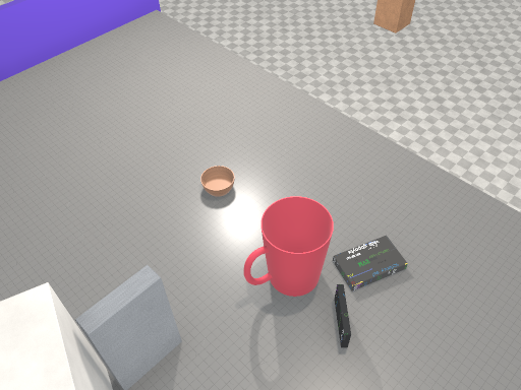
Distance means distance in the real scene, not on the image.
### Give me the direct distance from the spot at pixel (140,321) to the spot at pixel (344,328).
~0.265 m

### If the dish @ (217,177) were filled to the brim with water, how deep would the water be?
~0.021 m

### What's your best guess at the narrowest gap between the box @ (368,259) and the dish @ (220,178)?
~0.218 m

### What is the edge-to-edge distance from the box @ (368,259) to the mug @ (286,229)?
~0.025 m

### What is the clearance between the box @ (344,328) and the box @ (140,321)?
~0.222 m

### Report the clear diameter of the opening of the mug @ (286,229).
~0.096 m

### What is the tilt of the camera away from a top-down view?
~41°

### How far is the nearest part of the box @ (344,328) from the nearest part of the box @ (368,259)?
~0.022 m

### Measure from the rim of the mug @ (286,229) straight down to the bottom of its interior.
~0.125 m

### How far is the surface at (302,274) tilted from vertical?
~5°

